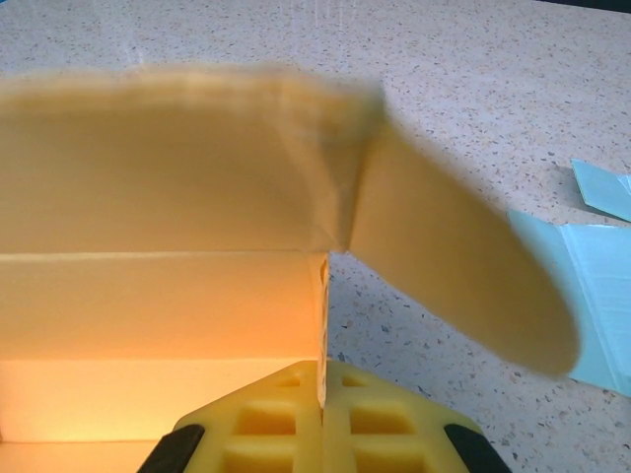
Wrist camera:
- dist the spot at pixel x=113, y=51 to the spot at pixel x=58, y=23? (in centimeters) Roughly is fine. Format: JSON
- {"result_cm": 10}
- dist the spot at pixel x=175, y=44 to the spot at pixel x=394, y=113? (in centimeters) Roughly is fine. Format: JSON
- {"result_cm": 23}
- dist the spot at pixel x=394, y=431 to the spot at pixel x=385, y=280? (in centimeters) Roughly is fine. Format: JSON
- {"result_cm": 14}
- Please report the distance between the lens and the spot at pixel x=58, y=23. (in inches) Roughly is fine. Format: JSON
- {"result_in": 16}
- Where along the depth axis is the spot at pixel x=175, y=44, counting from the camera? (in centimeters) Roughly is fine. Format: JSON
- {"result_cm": 37}
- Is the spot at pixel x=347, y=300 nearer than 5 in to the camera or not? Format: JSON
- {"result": false}
